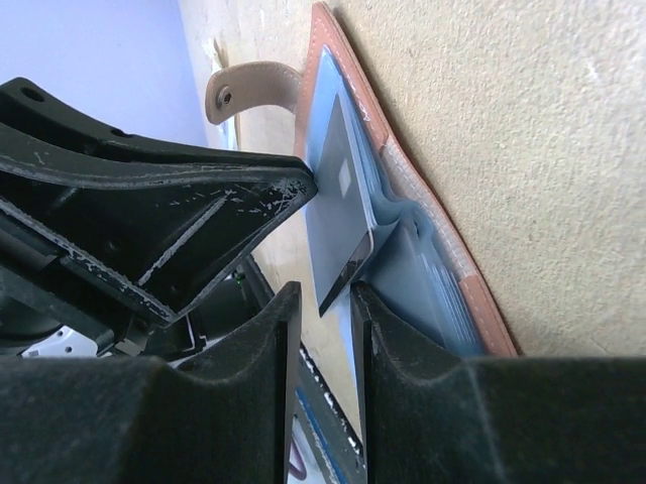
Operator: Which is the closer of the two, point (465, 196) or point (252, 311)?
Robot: point (465, 196)
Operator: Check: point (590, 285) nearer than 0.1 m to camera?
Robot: yes
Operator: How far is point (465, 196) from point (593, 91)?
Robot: about 0.036 m
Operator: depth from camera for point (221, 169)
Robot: about 0.150 m
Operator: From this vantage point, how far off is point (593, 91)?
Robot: about 0.061 m
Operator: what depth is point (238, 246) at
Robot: about 0.168 m
